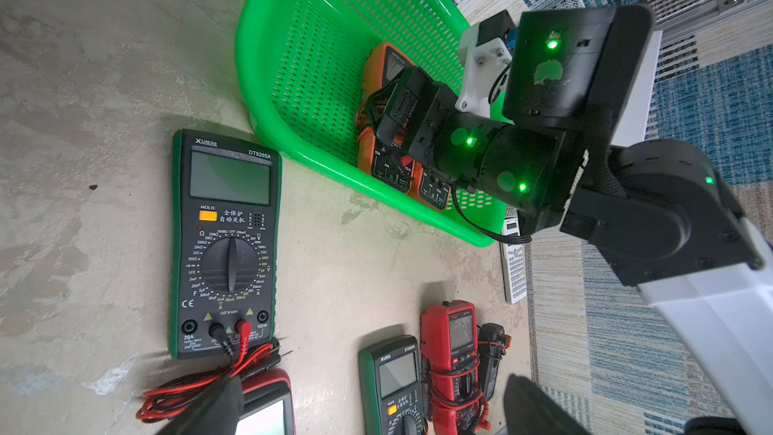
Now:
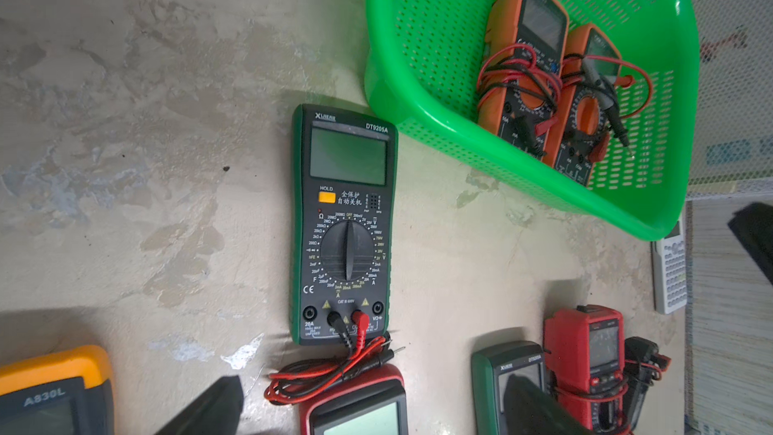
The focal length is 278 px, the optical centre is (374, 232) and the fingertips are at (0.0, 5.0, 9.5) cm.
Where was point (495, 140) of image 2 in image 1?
[363, 174]
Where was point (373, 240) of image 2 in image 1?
[257, 254]
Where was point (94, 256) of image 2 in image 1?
out of view
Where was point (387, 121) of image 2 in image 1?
[271, 149]
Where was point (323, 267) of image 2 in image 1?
[204, 281]
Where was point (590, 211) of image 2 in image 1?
[444, 230]
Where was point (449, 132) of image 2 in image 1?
[321, 167]
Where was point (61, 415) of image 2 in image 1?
out of view
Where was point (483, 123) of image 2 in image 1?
[360, 155]
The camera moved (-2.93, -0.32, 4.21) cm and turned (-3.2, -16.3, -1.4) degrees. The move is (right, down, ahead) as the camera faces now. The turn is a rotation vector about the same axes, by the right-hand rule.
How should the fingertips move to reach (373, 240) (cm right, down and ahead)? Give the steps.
Match in image 1: (257, 254)
Lens distortion: small
Without the rotation = (257, 254) rotated by (3.2, 16.3, 1.4) degrees = (342, 236)
Shift in x = 342 - 373 = -31 px
Pixels from centre = 342 - 374 = -32 px
Depth = (focal length × move right - pixels from centre × move ahead) / shift = (278 × (-2.93) - (-32) × 4.21) / (-31) = (-814.54 - (-134.72)) / (-31) = -679.82 / (-31) = 21.9 cm
Right of the camera = (x - centre x) × depth / focal length = (373 - 374) × 21.9 / 278 = -0.1 cm
Down from the camera = (y - centre y) × depth / focal length = (240 - 232) × 21.9 / 278 = 0.6 cm
Offset = (right, down, depth) - fingertips = (-0.1, 0.6, 21.9) - (0.0, 5.0, 9.5) = (-0.1, -4.4, 12.4) cm
Between the fingers? no
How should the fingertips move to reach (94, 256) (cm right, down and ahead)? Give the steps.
Match in image 1: out of view, so can't triangulate
Depth by eye ≈ 17.1 cm
Right of the camera = (x - centre x) × depth / focal length = (94 - 374) × 17.1 / 278 = -17.2 cm
Down from the camera = (y - centre y) × depth / focal length = (256 - 232) × 17.1 / 278 = 1.5 cm
Offset = (right, down, depth) - fingertips = (-17.2, 1.5, 17.1) - (0.0, 5.0, 9.5) = (-17.2, -3.5, 7.6) cm
Between the fingers? no
